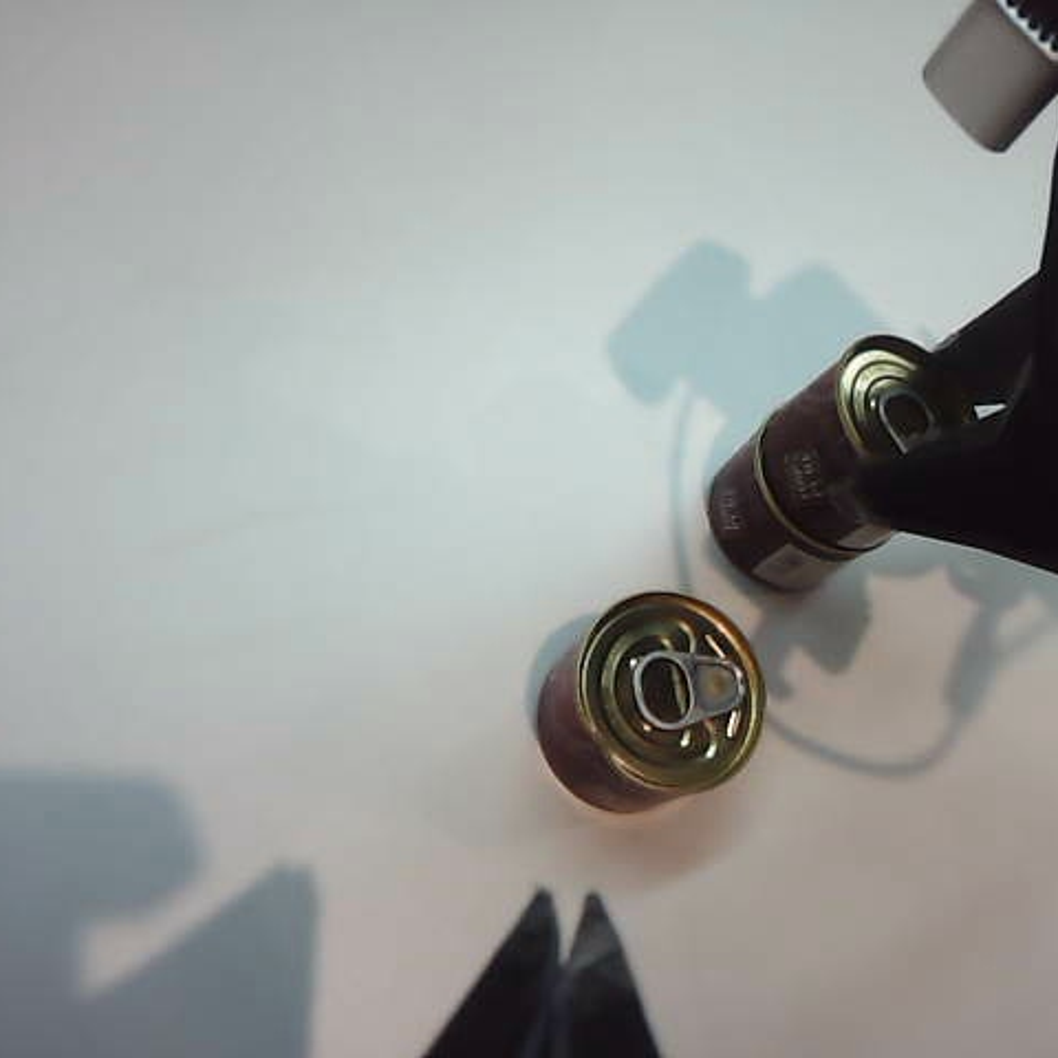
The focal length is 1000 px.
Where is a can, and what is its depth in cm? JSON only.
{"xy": [651, 706], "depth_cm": 25.5}
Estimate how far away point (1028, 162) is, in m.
0.493
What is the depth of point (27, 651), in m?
0.237
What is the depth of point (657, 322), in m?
0.356
